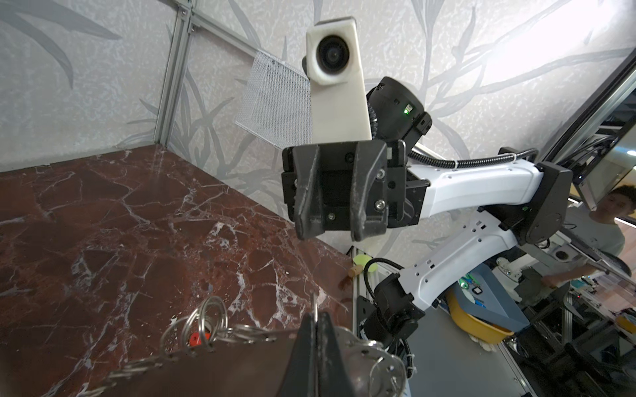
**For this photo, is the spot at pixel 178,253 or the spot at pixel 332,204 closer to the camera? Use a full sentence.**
Looking at the spot at pixel 178,253 and the spot at pixel 332,204, what sits nearer the lens is the spot at pixel 332,204.

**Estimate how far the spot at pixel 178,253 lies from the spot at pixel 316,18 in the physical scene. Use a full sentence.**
The distance from the spot at pixel 316,18 to the spot at pixel 178,253 is 62.4cm.

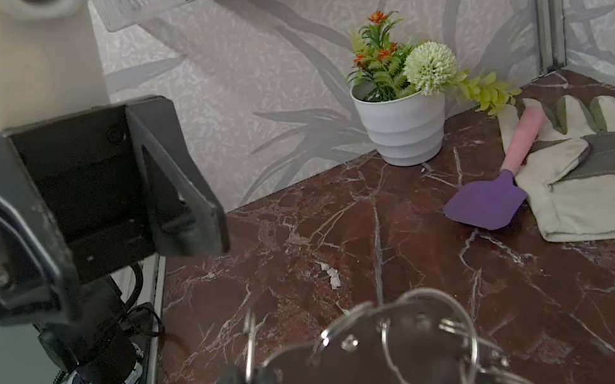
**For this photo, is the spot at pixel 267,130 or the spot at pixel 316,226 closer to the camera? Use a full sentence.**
Looking at the spot at pixel 267,130 and the spot at pixel 316,226, what sits nearer the lens is the spot at pixel 316,226.

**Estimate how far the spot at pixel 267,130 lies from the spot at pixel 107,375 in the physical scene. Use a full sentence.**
The distance from the spot at pixel 107,375 to the spot at pixel 267,130 is 44.0cm.

